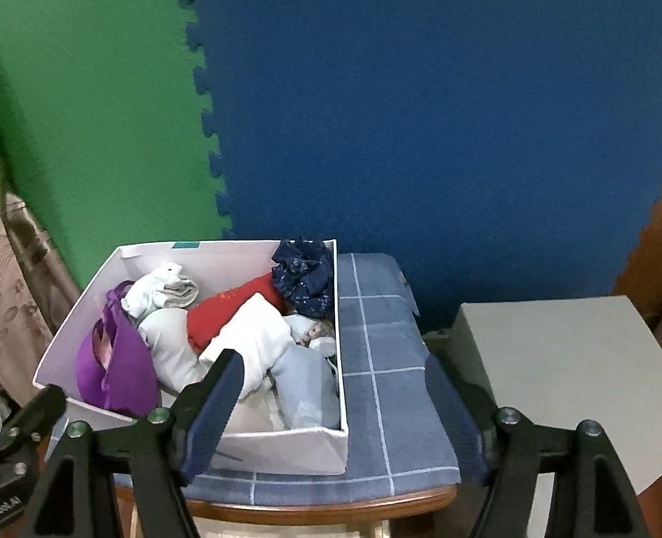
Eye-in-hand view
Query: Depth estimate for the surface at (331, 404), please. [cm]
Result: 25.3 cm
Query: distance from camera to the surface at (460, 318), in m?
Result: 0.482 m
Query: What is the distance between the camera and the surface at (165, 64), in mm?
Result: 314 mm
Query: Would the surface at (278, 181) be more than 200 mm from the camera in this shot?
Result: yes
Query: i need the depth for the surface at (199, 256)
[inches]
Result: 14.1 in
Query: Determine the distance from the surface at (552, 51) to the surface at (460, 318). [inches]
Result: 18.2 in
